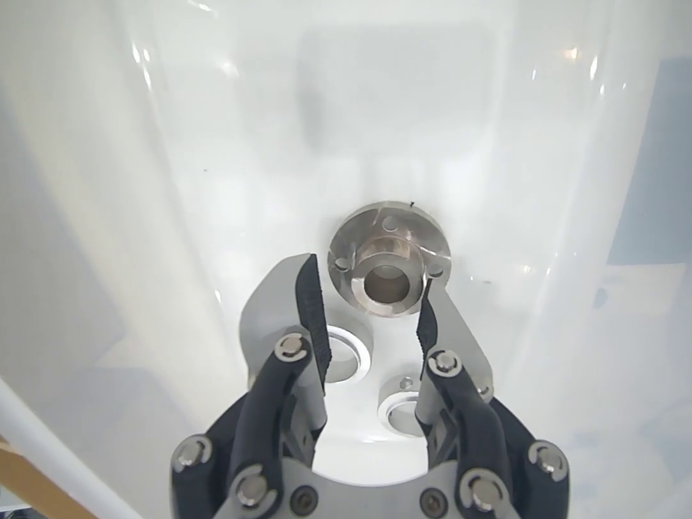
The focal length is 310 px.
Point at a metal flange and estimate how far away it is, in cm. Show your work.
Pixel: (389, 249)
Opposite edges: (345, 300), (431, 218)
Apparent size = √((431 - 345)² + (300 - 218)²) = 119 px
Physical size ≈ 5.1 cm
Distance = focal length × physical size / apparent size = 310 × 5.1 / 119 = 13.3 cm
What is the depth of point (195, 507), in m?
0.062
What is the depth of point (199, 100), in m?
0.120
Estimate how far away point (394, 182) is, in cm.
12.8
